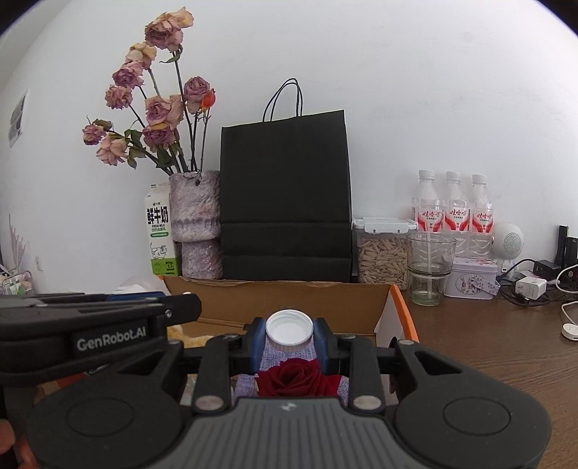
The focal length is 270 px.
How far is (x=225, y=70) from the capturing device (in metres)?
0.540

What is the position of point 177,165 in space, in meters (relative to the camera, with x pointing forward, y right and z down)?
(0.505, -0.235, -0.200)

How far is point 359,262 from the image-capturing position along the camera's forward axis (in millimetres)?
471

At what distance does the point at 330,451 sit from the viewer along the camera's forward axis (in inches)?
1.62

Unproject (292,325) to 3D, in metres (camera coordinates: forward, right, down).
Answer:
(0.132, 0.001, 0.033)

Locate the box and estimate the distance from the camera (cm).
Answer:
(289, 299), 33.0 cm

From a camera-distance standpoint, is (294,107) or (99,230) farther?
(99,230)

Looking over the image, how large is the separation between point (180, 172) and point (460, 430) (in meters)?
0.589

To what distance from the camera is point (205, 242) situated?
552 mm

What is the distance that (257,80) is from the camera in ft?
1.738

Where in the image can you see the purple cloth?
(249, 382)

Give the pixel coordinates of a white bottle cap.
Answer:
(289, 328)

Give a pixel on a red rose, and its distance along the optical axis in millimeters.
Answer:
(294,377), 156 millimeters

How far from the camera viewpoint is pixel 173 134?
0.440m

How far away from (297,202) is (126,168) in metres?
0.588

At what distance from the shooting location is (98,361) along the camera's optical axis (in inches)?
2.81

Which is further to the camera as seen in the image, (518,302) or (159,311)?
(518,302)

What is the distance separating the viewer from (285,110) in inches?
20.60

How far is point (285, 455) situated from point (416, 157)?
578mm

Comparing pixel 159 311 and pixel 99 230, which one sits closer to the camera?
pixel 159 311

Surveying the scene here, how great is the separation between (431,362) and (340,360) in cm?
3.3
